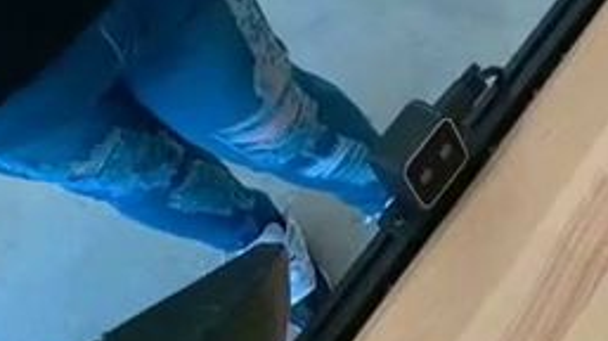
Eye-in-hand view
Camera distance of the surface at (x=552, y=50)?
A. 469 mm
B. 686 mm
A
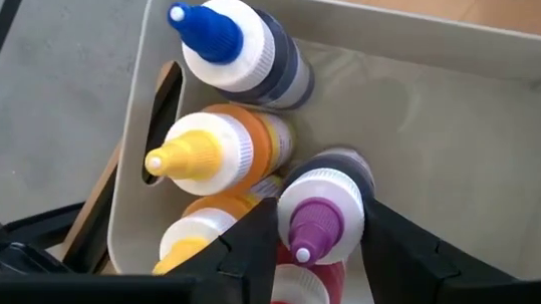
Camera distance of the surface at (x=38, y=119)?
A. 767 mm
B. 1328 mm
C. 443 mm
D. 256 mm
B
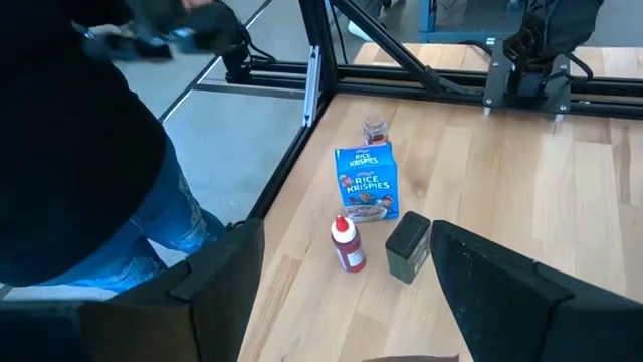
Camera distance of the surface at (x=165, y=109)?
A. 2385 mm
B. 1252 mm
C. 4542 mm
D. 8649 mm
A
